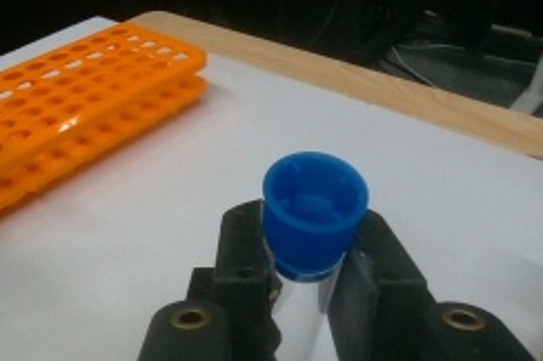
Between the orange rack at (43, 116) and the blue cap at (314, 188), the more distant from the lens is the orange rack.
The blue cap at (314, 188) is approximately 17mm in width.
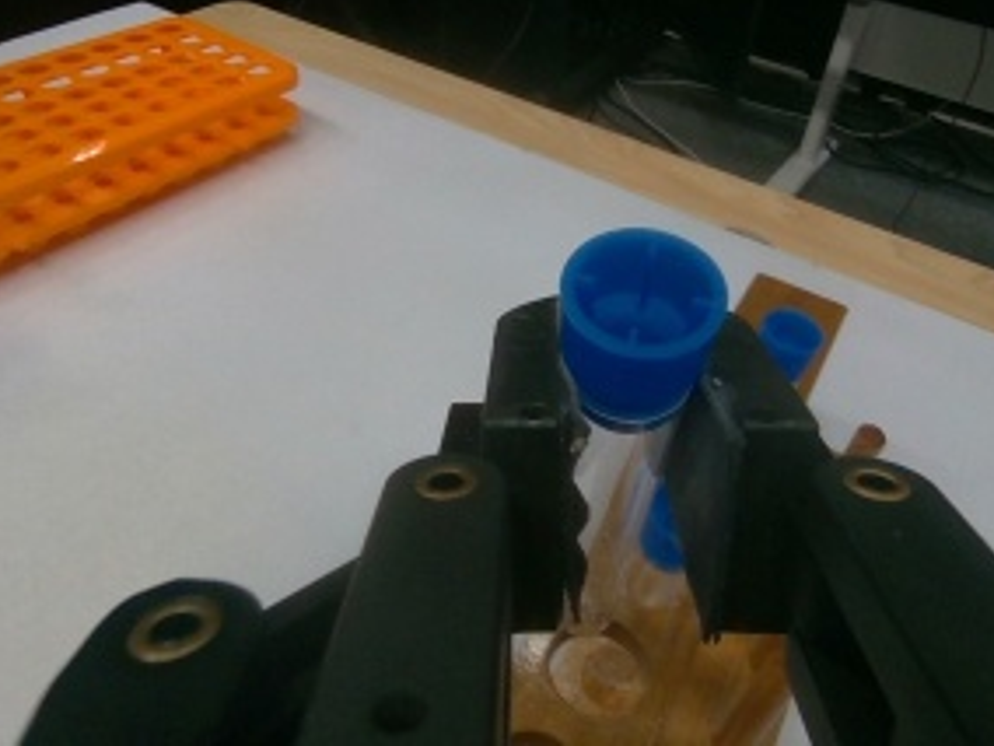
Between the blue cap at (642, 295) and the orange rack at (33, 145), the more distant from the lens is the orange rack.
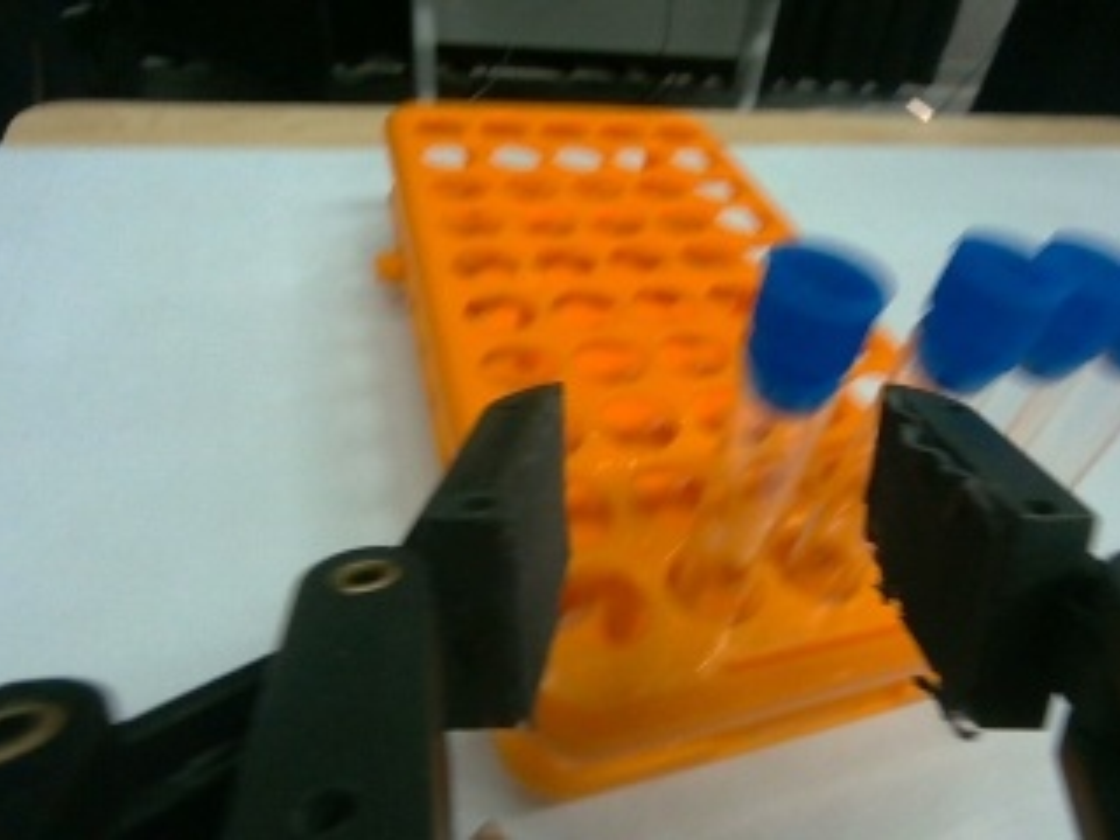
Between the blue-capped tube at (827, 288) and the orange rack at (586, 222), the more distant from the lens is the orange rack.
